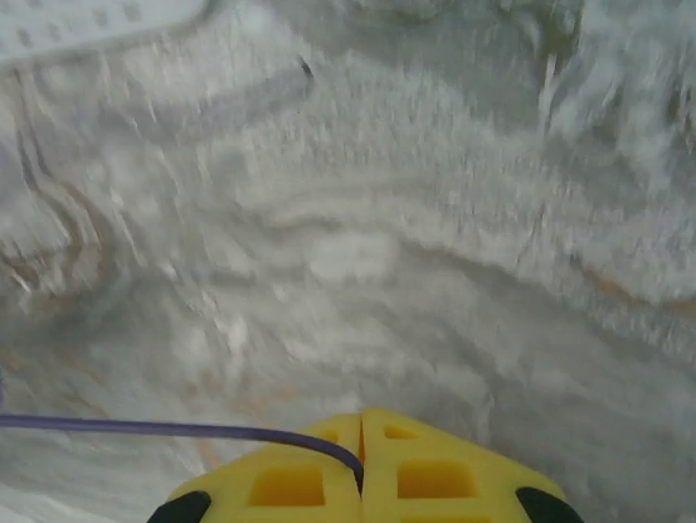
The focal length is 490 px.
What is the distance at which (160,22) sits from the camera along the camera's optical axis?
162 millimetres

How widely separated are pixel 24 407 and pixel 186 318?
5.7 cm

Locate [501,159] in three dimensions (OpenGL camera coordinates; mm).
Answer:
(40, 27, -128)

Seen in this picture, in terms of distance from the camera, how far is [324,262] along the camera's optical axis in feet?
0.436

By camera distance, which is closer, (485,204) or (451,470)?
(451,470)

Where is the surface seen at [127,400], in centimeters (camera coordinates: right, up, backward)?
(-6.1, -3.8, -13.7)

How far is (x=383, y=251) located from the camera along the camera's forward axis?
0.129 metres

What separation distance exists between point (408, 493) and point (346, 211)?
0.259 feet

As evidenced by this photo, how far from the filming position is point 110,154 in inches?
6.51

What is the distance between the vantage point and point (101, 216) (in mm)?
159

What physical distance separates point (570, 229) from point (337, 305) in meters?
0.061

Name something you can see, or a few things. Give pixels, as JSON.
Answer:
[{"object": "purple-blue wire", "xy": [141, 426]}]

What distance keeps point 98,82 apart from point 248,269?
9.9 cm

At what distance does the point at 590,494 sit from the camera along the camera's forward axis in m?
0.102

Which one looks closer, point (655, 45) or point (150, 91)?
point (655, 45)

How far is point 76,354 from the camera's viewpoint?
0.146 m

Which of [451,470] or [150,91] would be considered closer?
[451,470]

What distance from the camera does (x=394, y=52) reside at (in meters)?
0.146
